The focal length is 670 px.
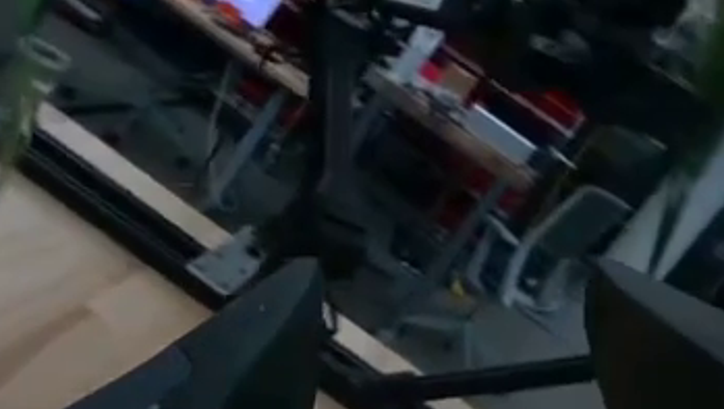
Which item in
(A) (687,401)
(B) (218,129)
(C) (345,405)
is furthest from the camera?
(B) (218,129)

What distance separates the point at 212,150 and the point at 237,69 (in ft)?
1.630

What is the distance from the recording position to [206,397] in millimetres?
64

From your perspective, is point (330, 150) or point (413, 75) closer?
point (330, 150)

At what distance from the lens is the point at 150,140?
10.588 feet

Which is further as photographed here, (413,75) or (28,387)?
(413,75)

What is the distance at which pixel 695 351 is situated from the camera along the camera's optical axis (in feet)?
0.239

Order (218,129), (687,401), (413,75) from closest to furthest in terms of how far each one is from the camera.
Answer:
1. (687,401)
2. (413,75)
3. (218,129)

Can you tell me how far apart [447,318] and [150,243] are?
2743 mm

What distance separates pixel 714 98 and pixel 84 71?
3520 millimetres

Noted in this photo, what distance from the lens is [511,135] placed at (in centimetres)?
258.3

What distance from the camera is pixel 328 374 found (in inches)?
26.67

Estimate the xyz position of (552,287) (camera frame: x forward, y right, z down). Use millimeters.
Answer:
(3062, 880, 380)

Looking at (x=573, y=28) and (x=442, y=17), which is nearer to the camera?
(x=573, y=28)

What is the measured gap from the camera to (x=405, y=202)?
3484 mm

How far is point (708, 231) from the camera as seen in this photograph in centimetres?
478.2

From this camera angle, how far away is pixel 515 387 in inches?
25.56

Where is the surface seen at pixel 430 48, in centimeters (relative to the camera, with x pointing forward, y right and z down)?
(257.0, 26.8, -60.3)

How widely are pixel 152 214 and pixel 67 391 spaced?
27.9cm

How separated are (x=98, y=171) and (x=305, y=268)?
708 mm

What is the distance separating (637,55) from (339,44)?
0.389 metres

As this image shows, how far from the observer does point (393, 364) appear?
2.667 ft

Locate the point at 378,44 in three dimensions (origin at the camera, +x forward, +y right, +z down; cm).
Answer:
(79.6, 2.1, -19.1)
